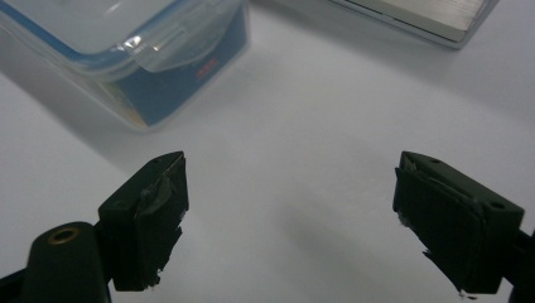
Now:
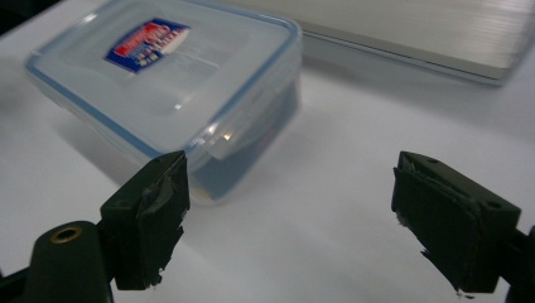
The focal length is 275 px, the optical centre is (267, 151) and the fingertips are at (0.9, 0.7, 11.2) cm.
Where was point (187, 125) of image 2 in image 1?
[113, 30]
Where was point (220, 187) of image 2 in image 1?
[154, 112]
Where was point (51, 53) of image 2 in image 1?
out of view
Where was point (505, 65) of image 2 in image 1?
[466, 27]
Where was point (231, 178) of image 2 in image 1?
[169, 107]
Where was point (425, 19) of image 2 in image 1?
out of view
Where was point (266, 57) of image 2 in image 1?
out of view
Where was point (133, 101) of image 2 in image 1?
[54, 3]
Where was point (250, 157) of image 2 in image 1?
[189, 87]
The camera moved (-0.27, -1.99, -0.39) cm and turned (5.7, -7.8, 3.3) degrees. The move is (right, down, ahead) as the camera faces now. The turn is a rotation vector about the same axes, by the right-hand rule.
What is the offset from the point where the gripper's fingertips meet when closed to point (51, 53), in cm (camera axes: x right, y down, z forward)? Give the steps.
Match in image 1: out of view, so can't triangulate
Depth ≈ 20.8 cm
Right of the camera ≈ -16.5 cm
Down from the camera ≈ -7.5 cm
Offset = (right, down, depth) − fingertips = (-16.5, -7.5, 20.8) − (0.9, 0.7, 11.2) = (-17.4, -8.2, 9.6) cm
Would the fingertips close on that exact spot? no
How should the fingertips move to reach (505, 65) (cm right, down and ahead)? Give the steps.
Match in image 1: (466, 27)
Lens distortion: small
Corrected for the turn = (466, 27) rotated by (-5.7, 7.8, -3.3) degrees = (511, 34)
Disparity in y = 34 − 65 = -31 px
Pixels from centre = 34 − 151 = -117 px
Depth = (focal length × move down − pixels from centre × move ahead) ÷ disparity = (275 × (-1.99) − (-117) × (-0.39)) ÷ (-31) = (-547.25 − 45.63) ÷ (-31) = -592.88 ÷ (-31) = 19.1 cm
Right of the camera ≈ 16.7 cm
Down from the camera ≈ -6.0 cm
Offset = (right, down, depth) − fingertips = (16.7, -6.0, 19.1) − (0.9, 0.7, 11.2) = (15.8, -6.7, 7.9) cm
Would the fingertips close on that exact spot? no
